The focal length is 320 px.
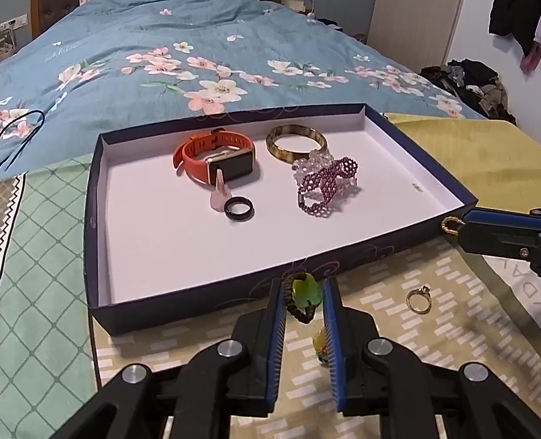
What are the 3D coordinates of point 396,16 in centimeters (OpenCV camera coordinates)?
(94.3, -158.2, 192.9)

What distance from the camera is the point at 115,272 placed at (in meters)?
0.193

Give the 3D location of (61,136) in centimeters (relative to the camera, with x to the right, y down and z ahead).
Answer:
(-33.2, -12.5, 40.2)

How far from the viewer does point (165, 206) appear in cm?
24.0

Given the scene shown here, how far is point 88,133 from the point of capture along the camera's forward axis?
41.0 centimetres

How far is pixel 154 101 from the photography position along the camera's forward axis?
1.556 feet

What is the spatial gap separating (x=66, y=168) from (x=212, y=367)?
280 millimetres

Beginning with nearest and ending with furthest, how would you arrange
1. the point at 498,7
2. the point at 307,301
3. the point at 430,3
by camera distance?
the point at 307,301 → the point at 498,7 → the point at 430,3

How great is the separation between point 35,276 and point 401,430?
23.7 centimetres

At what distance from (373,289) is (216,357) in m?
0.149

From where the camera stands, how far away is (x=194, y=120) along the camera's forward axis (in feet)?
0.949

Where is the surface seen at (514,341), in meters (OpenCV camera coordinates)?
(0.175, 0.093, 0.166)

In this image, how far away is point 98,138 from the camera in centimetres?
25.2

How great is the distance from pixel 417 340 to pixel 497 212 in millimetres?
93

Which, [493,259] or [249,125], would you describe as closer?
[493,259]

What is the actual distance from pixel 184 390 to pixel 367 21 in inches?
114.57

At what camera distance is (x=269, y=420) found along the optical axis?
137 mm

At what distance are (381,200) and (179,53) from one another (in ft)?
2.336

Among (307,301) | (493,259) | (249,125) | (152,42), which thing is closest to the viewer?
(307,301)

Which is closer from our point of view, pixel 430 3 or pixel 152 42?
pixel 152 42

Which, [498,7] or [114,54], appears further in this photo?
[498,7]

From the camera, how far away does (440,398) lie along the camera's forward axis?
6.2 cm

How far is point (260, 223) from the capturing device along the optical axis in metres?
0.236
